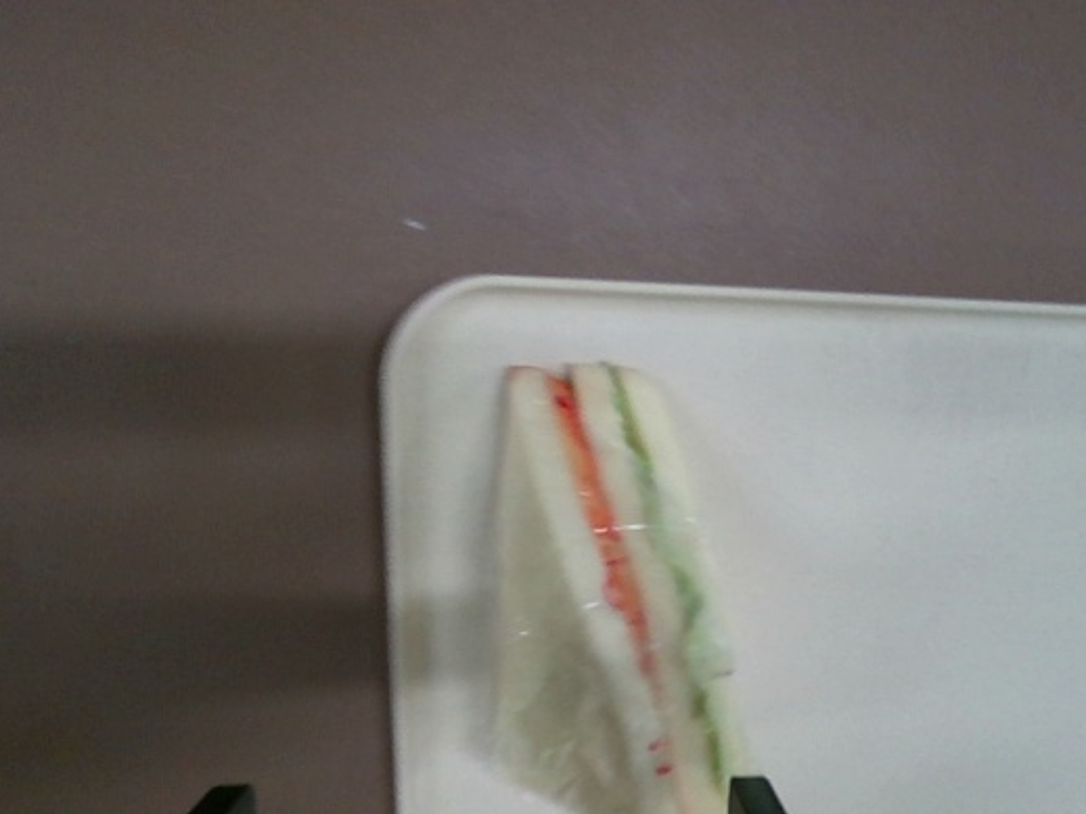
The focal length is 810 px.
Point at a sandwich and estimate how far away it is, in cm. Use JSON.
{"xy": [612, 614], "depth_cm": 24.7}
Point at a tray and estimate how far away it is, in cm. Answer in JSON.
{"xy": [982, 526], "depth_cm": 31.6}
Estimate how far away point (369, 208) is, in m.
0.24
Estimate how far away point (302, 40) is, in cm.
22.9
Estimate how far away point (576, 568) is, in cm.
25.0
